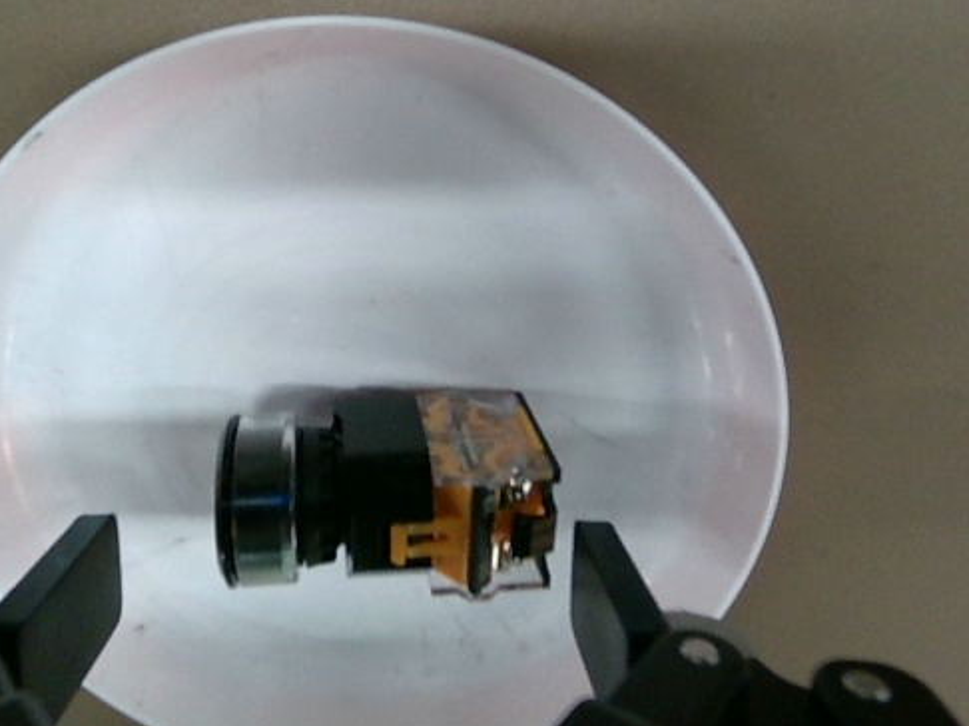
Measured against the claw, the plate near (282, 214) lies left.
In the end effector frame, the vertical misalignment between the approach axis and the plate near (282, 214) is 6.8 cm up.
